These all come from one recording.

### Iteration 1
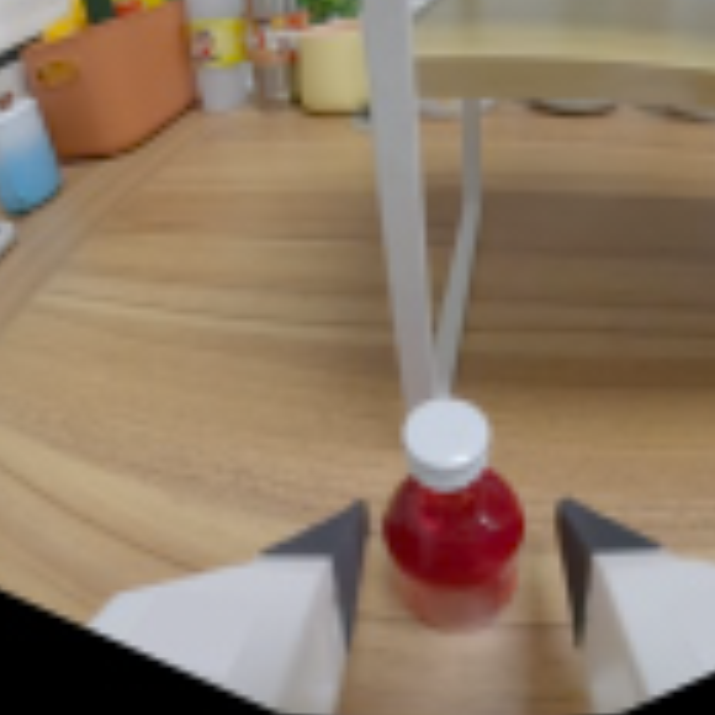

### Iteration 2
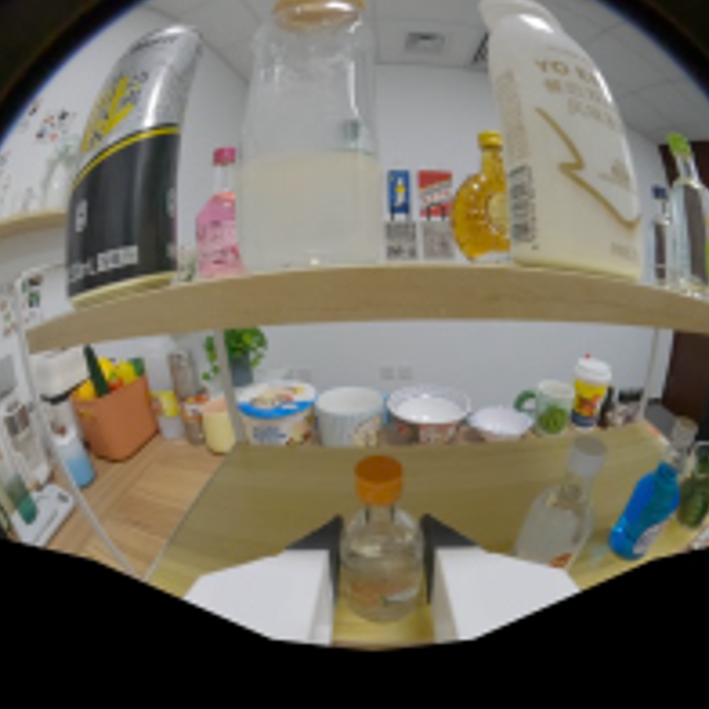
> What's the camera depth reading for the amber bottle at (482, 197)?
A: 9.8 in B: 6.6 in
B: 6.6 in
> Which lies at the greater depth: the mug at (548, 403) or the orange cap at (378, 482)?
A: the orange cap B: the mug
B: the mug
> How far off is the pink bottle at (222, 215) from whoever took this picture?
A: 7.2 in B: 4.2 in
A: 7.2 in
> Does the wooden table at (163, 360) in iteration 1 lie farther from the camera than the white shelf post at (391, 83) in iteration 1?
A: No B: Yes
B: Yes
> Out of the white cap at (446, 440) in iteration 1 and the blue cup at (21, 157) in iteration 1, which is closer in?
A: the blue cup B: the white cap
B: the white cap
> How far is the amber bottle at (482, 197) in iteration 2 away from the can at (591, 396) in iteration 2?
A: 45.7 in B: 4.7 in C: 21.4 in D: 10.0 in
C: 21.4 in
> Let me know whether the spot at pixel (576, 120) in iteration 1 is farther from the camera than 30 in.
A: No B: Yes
A: No
